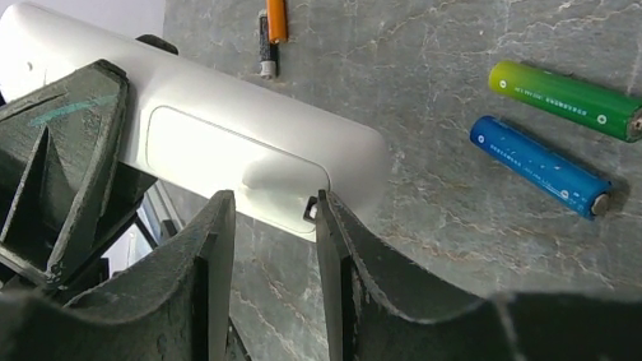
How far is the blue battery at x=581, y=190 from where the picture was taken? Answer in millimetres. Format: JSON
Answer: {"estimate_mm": 123}
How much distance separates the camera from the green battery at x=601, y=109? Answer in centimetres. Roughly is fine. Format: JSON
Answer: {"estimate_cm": 12}
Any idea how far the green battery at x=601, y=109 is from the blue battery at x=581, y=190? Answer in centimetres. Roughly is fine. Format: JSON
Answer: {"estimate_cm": 2}
